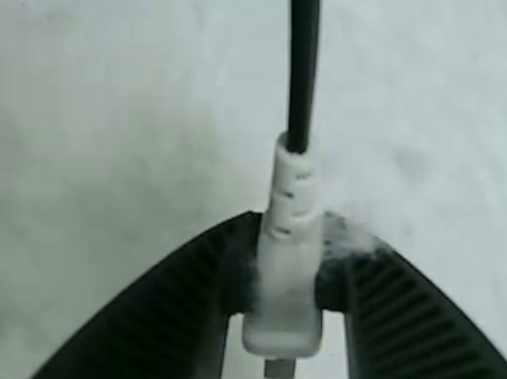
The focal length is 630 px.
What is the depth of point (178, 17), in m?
0.18
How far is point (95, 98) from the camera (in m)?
0.18
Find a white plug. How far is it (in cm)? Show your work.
Position in the image: (282, 323)
Edge pixels: (258, 247), (322, 248)
Apparent size = sqrt((322 - 258)^2 + (248 - 247)^2) = 64 px
True size: about 1.2 cm
Depth = focal length * true size / apparent size = 630 * 1.2 / 64 = 11.8 cm
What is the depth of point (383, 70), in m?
0.17
